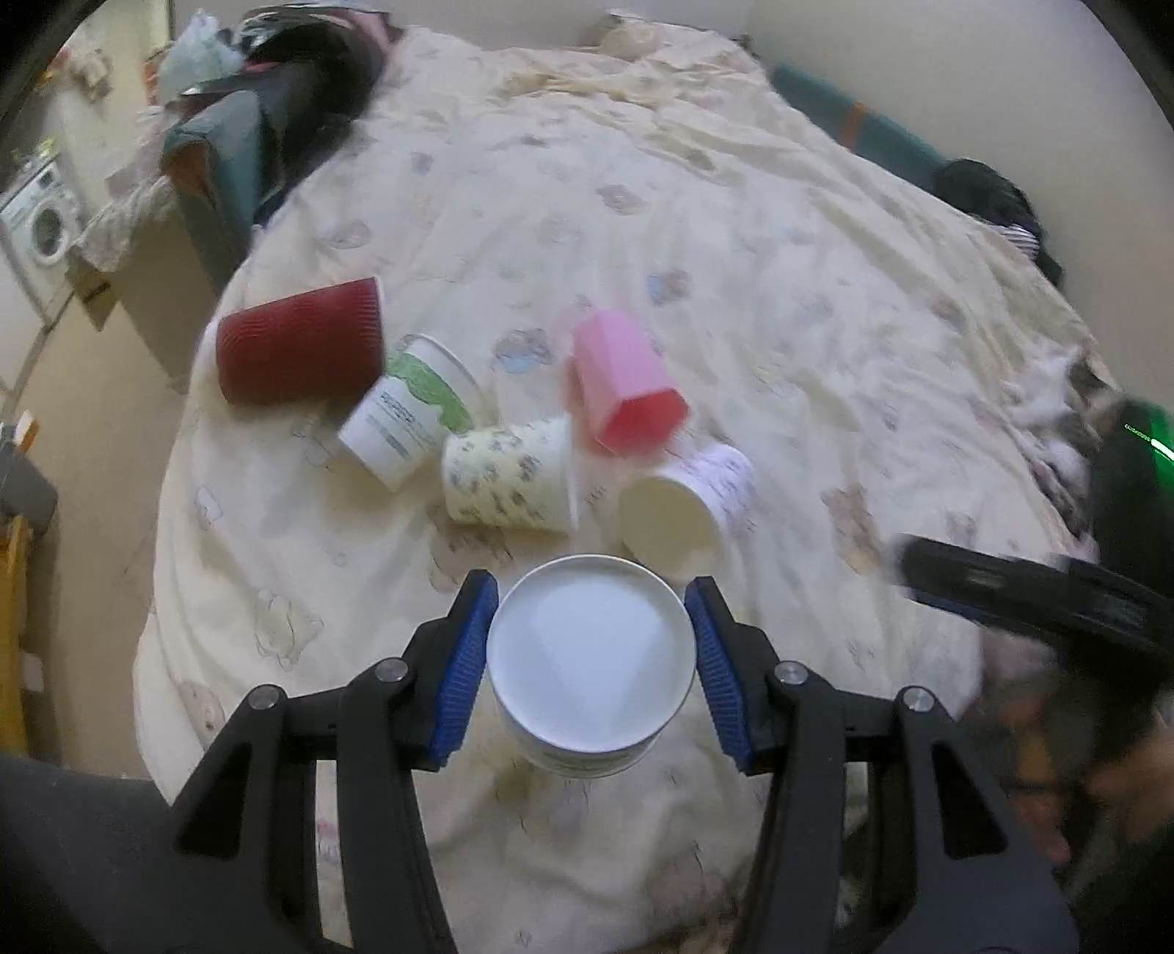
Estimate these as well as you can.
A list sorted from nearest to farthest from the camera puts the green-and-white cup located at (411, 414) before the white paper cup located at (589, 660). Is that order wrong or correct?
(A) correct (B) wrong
(B)

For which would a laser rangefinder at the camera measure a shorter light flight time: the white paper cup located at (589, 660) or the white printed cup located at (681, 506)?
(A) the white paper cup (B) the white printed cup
(A)

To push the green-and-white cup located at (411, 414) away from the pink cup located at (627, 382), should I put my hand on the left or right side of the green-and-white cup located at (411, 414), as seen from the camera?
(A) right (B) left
(A)

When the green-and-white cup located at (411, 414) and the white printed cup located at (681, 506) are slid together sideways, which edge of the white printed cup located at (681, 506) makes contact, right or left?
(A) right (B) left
(B)

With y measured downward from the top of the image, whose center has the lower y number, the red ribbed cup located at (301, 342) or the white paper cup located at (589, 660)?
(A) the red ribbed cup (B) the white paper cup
(A)

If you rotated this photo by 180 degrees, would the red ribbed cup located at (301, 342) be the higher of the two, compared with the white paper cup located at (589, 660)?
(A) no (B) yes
(A)

